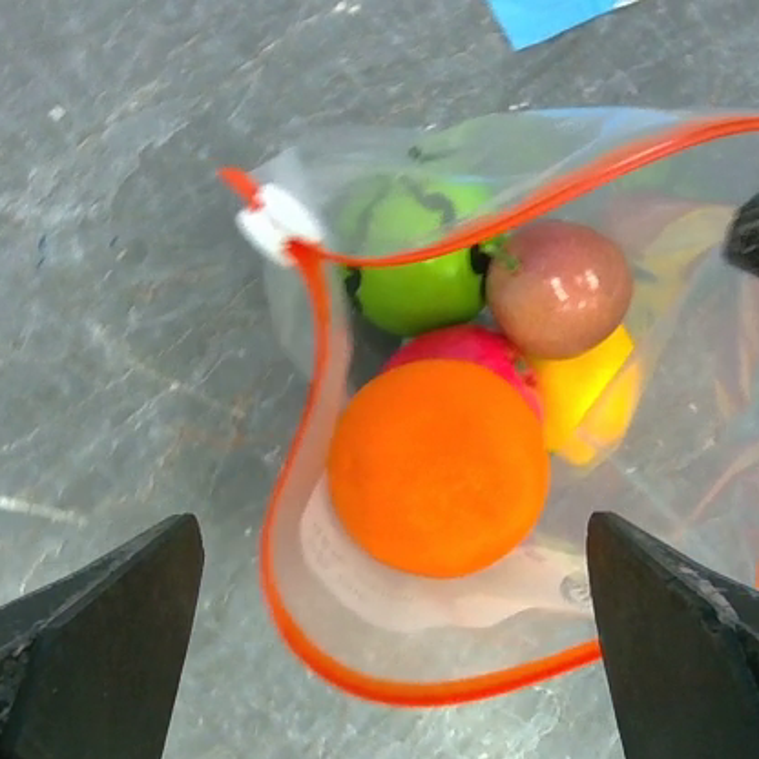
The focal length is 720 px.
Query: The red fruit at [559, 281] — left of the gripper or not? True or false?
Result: false
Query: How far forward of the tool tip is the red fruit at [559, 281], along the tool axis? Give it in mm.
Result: around 150 mm
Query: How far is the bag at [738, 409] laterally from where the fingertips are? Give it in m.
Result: 0.213 m to the right
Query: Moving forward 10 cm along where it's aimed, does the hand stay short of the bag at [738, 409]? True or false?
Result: true
